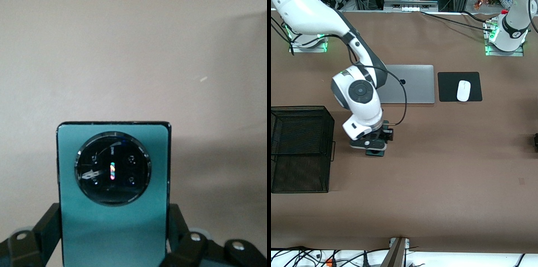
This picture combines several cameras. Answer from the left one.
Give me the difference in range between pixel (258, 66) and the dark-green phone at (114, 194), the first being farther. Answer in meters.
The range offset of pixel (258, 66) beyond the dark-green phone at (114, 194) is 0.136 m.
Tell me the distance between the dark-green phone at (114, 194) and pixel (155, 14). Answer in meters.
Going straight from the dark-green phone at (114, 194) to pixel (155, 14) covers 0.233 m.
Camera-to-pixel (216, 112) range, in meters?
In this image, the depth of pixel (216, 112) is roughly 0.271 m.
